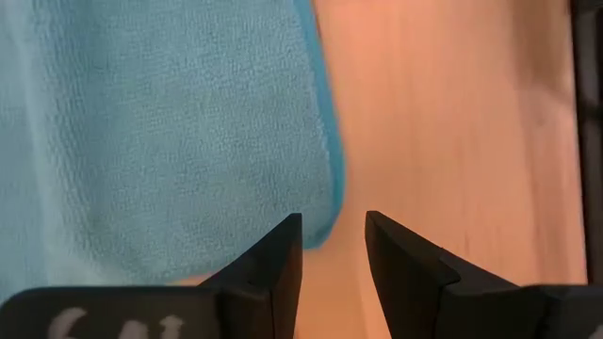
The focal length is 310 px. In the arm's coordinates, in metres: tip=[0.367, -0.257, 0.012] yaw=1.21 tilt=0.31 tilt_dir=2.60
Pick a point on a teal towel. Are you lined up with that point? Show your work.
Teal towel: at (171, 141)
Going straight down, the gripper lands at: (328, 219)
Gap right in the image ≈ -0.061 m
Gap up in the image ≈ 0.031 m
Image right, in the arm's axes = (cos(yaw), sin(yaw)) = (cos(1.21), sin(1.21)) = (0.353, 0.936)
Image up, in the arm's axes = (-sin(yaw), cos(yaw)) = (-0.936, 0.353)
Move = gap right * image right + gap up * image up = -0.061 * (0.353, 0.936) + 0.031 * (-0.936, 0.353) = (-0.051, -0.046) m
Target = tip + move = (0.367, -0.257) + (-0.051, -0.046) = (0.316, -0.303) m
Length of the move = sqrt((-0.051)^2 + (-0.046)^2) = 0.069 m
Lined up (within 0.02 m)? 0.069 >= 0.02, so no
